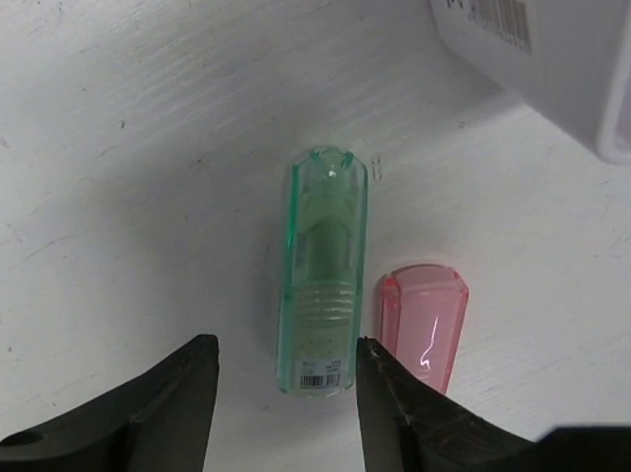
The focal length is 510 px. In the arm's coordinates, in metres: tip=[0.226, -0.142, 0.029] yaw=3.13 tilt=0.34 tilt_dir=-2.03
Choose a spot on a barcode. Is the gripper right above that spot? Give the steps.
Barcode: pixel (499, 13)
Spot straight below the gripper: (279, 322)
Offset right in the image ~ 0.033 m
Offset up in the image ~ 0.088 m
Image right, in the arm's axes = (cos(yaw), sin(yaw)) = (cos(3.13), sin(3.13)) = (-1.000, 0.012)
Image up, in the arm's axes = (-sin(yaw), cos(yaw)) = (-0.012, -1.000)
Move = offset right * image right + offset up * image up = 0.033 * (-1.000, 0.012) + 0.088 * (-0.012, -1.000) = (-0.034, -0.088) m
Goal = tip + move = (0.226, -0.142) + (-0.034, -0.088) = (0.192, -0.230) m
Length of the move = sqrt((-0.034)**2 + (-0.088)**2) = 0.094 m
Lined up (within 0.02 m)? 0.094 >= 0.02, so no
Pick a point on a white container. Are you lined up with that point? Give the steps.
White container: pixel (617, 56)
Spot straight below the gripper: (279, 322)
Offset right in the image ~ 0.032 m
Offset up in the image ~ 0.086 m
Image right, in the arm's axes = (cos(yaw), sin(yaw)) = (cos(3.13), sin(3.13)) = (-1.000, 0.012)
Image up, in the arm's axes = (-sin(yaw), cos(yaw)) = (-0.012, -1.000)
Move = offset right * image right + offset up * image up = 0.032 * (-1.000, 0.012) + 0.086 * (-0.012, -1.000) = (-0.033, -0.086) m
Goal = tip + move = (0.226, -0.142) + (-0.033, -0.086) = (0.193, -0.228) m
Length of the move = sqrt((-0.033)**2 + (-0.086)**2) = 0.092 m
Lined up (within 0.02 m)? 0.092 >= 0.02, so no
